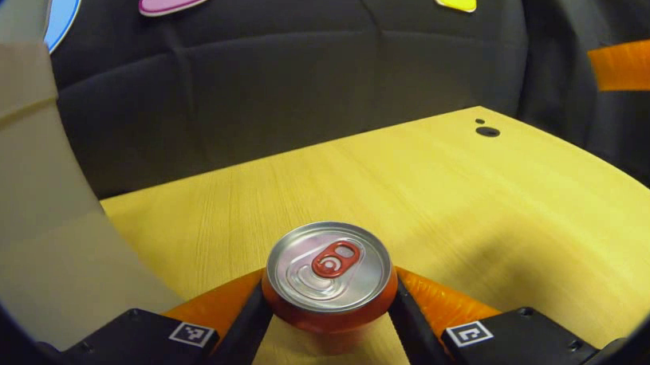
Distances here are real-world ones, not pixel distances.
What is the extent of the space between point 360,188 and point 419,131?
0.749 ft

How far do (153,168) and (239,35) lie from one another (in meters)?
0.31

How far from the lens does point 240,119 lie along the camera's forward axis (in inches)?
16.02

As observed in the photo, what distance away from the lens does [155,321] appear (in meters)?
0.07

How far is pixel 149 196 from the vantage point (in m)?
0.41

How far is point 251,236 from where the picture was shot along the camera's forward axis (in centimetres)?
31.1

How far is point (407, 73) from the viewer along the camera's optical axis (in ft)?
1.46

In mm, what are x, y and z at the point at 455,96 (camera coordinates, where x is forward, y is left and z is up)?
(525, -314, 230)

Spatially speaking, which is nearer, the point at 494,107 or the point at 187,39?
the point at 187,39

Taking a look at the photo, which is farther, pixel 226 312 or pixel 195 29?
pixel 195 29

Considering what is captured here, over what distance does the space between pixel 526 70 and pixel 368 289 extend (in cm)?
82.2

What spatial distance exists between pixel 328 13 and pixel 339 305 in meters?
0.42

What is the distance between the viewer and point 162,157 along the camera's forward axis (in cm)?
39.9

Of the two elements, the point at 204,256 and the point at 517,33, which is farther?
the point at 517,33

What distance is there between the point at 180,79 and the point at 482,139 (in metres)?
0.56

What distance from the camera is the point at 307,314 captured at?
0.10 metres

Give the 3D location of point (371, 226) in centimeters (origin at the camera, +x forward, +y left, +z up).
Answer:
(29.9, -5.5, -6.1)

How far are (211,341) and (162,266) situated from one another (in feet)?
0.91

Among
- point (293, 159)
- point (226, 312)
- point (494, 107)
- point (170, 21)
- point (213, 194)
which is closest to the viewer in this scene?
point (226, 312)

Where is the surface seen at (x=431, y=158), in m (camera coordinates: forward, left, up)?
(0.404, -0.181, 0.045)

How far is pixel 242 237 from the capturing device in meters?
0.31

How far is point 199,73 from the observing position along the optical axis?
325 millimetres

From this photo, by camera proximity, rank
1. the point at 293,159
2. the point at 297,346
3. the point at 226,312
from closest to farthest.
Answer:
the point at 226,312 < the point at 297,346 < the point at 293,159
